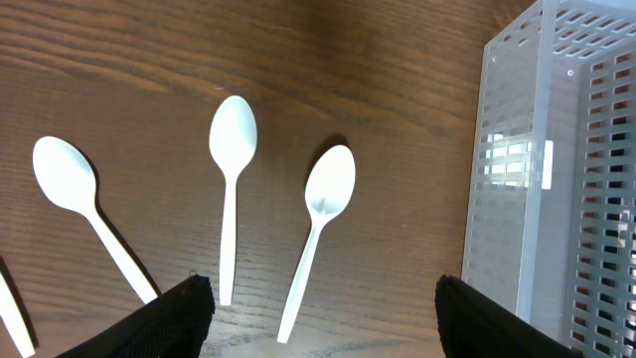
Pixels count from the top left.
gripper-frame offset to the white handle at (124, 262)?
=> left 15.3 cm, down 9.6 cm, forward 12.6 cm
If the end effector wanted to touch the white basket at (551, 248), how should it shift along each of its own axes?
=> right 21.7 cm, down 11.7 cm, forward 17.1 cm
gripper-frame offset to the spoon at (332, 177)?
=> right 1.0 cm, down 4.3 cm, forward 16.8 cm
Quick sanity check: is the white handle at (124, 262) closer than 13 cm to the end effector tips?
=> no
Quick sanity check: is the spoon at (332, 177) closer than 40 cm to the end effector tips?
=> yes
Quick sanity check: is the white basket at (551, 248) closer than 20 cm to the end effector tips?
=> no
